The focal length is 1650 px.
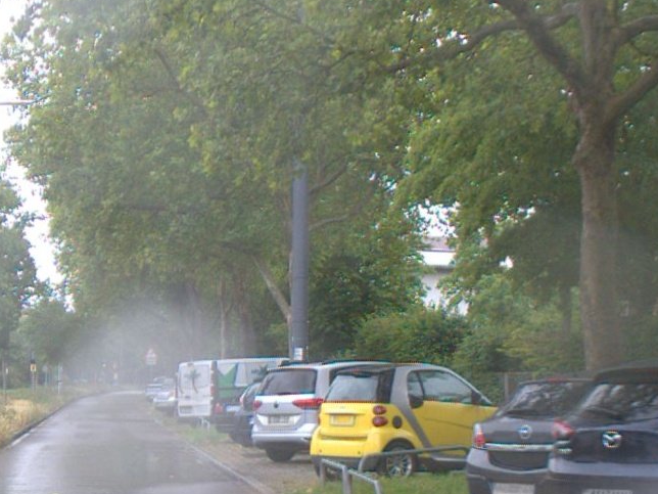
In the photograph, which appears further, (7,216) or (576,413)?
(7,216)

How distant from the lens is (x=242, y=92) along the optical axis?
22.2 m

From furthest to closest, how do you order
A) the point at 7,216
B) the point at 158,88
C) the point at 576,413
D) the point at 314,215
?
the point at 314,215, the point at 158,88, the point at 7,216, the point at 576,413

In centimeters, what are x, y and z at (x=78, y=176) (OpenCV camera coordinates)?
(-726, -199, 4767)

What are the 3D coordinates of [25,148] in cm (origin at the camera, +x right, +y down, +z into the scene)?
(-887, -278, 4790)

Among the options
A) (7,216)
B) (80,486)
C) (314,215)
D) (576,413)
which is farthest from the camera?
(314,215)

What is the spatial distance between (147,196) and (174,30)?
26529 millimetres

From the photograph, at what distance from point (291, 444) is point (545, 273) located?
21.7ft

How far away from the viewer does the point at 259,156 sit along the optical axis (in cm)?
2410

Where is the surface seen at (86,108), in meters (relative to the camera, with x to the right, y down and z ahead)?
(-6.50, -3.55, 44.15)

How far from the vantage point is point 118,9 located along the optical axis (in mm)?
20279

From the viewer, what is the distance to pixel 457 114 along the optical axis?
28.7 meters

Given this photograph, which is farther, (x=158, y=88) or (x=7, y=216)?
(x=158, y=88)

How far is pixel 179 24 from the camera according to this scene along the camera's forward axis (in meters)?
21.7

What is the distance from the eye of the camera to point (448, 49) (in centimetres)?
2603

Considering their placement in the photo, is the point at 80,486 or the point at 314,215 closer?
the point at 80,486

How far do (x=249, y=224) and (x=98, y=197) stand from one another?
182 inches

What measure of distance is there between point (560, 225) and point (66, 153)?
24095 mm

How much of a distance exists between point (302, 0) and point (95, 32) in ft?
16.7

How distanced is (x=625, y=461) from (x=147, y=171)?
137ft

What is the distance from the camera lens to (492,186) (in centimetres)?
2745

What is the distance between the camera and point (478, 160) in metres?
29.5

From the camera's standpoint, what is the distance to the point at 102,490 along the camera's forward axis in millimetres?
20920
